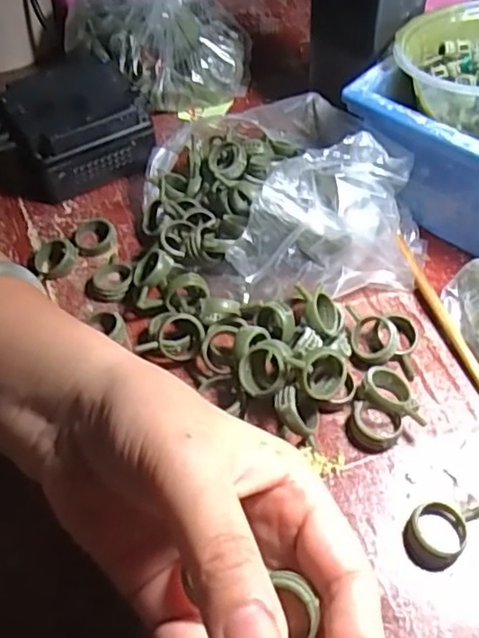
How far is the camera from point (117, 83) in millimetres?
389

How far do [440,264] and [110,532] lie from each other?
9.07 inches

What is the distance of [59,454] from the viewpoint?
0.23 m

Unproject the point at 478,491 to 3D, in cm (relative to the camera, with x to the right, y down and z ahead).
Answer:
(10.3, 7.3, 27.3)

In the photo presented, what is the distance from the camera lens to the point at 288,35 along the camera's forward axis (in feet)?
1.70

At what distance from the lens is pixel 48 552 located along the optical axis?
0.892 ft

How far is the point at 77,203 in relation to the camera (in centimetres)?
39.6

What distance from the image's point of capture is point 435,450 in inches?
11.39

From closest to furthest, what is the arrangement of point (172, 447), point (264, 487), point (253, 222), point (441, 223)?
point (172, 447)
point (264, 487)
point (253, 222)
point (441, 223)

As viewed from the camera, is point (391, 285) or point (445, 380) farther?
point (391, 285)

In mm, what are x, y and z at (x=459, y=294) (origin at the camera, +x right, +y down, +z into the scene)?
(120, -14, 334)

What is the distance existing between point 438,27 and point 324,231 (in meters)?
0.16

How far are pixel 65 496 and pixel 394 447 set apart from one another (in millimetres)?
144

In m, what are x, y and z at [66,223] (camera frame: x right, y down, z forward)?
(-0.106, -0.060, 0.386)

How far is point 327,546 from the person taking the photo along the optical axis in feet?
0.69

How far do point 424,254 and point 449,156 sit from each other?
6.8 centimetres

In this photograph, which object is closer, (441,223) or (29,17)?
(441,223)

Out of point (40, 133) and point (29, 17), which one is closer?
point (40, 133)

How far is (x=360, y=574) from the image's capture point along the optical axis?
20.9 centimetres

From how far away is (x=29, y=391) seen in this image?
0.24 meters

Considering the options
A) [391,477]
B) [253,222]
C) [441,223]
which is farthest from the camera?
[441,223]

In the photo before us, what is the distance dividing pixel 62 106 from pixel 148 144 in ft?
0.19

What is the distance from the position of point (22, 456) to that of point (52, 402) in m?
0.03
